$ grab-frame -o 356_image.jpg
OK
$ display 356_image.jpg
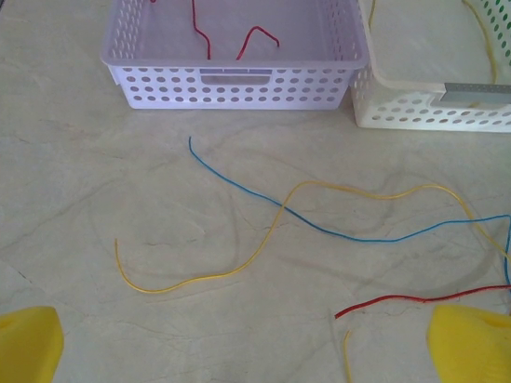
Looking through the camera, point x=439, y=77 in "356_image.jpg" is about 0.451 m away.
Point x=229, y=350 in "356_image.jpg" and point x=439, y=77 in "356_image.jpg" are 0.396 m apart.
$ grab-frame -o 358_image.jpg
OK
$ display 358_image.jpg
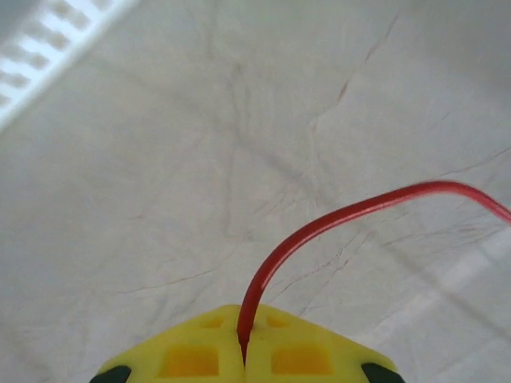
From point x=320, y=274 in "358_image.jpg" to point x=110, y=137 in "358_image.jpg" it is 0.135 m.
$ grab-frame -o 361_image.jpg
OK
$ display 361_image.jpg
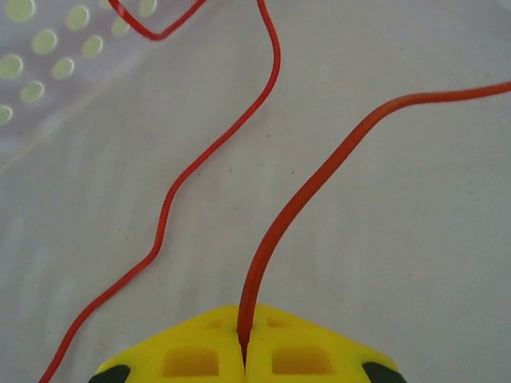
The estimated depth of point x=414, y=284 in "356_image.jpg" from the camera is 0.338 m.
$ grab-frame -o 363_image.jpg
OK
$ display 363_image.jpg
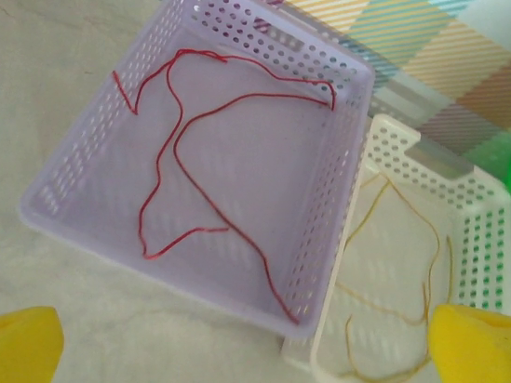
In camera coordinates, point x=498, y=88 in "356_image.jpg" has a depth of 0.344 m.
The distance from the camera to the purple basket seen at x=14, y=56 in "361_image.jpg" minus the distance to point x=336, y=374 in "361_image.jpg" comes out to 0.055 m.
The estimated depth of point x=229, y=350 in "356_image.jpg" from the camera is 0.303 m.
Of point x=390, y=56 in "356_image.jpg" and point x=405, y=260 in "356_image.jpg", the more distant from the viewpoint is point x=390, y=56 in "356_image.jpg".
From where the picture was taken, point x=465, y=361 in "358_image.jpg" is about 0.187 m away.
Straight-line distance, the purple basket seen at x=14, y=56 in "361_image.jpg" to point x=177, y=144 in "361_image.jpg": 0.065 m.
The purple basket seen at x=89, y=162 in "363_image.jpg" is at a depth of 0.356 m.
